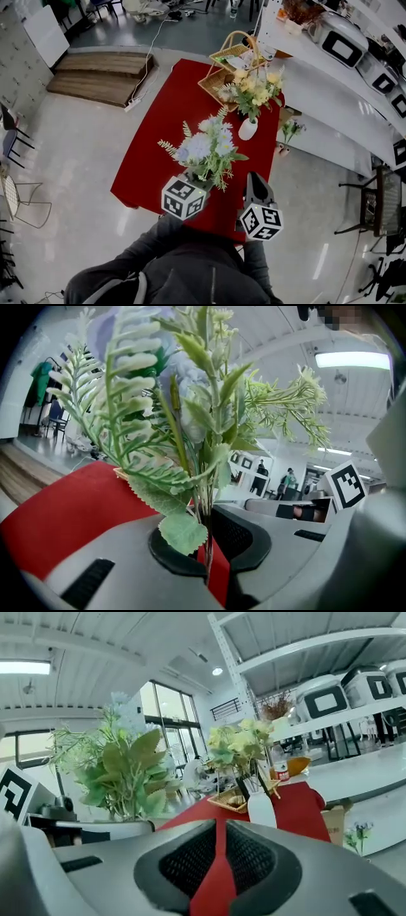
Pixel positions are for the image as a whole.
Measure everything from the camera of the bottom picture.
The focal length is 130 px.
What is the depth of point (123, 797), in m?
0.14
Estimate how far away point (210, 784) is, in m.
2.72
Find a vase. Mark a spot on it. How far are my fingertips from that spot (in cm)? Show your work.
Where the fingertips would meet: at (214, 820), depth ≈ 10.7 cm
Vase: at (262, 808), depth ≈ 28.3 cm
Ahead = object depth − fingertip depth = 28.3 − 10.7 = 17.6 cm
Right of the fingertips ≈ 10.0 cm
Down from the fingertips ≈ 6.2 cm
Total distance = √(ahead² + right² + down²) = √(17.6² + 10.0² + 6.2²) = 21.2 cm
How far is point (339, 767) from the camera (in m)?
0.84
